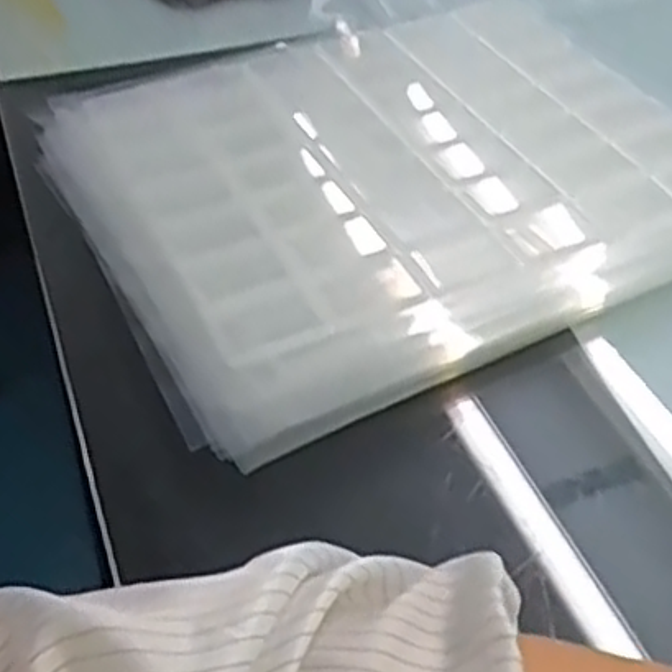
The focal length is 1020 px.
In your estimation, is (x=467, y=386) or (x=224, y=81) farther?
(x=224, y=81)

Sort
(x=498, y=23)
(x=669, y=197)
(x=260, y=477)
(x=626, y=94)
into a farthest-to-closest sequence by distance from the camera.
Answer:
(x=498, y=23), (x=626, y=94), (x=669, y=197), (x=260, y=477)

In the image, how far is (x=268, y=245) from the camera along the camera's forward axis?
1.383 ft

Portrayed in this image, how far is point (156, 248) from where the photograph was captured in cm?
43.2

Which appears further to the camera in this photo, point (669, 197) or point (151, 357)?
point (669, 197)

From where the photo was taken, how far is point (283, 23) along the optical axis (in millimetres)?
682

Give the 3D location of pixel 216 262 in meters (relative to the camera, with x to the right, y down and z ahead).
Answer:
(-0.048, -0.030, 0.417)

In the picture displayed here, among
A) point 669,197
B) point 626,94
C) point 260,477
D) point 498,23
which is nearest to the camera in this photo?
point 260,477

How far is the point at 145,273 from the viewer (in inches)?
16.57

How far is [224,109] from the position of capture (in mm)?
500

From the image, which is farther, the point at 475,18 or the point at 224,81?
the point at 475,18

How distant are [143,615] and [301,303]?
19.0 centimetres

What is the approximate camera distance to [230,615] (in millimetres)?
221

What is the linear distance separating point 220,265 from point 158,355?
0.049m

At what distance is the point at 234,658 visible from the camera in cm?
21.4

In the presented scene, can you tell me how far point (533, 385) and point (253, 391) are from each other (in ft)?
0.397

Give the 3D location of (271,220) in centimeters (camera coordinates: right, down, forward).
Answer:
(-2.7, -4.9, 43.8)

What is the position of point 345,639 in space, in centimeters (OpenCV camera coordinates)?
(0.2, 6.8, 22.6)

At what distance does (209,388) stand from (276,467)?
38 mm

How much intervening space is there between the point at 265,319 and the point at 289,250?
1.68 inches

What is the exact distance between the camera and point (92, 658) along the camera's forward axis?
21.1 cm

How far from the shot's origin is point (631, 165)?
46.3 centimetres

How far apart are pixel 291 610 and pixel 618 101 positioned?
36.3 cm
